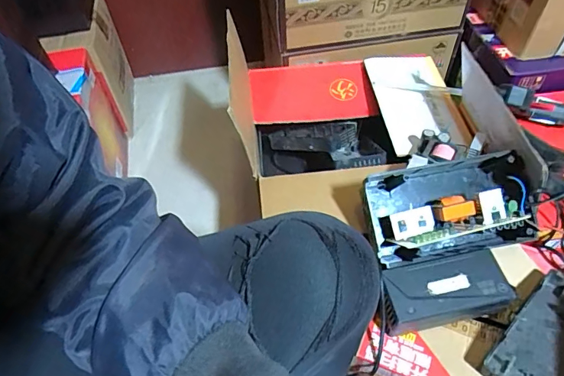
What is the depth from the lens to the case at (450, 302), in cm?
53.7
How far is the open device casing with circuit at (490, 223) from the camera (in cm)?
57.3
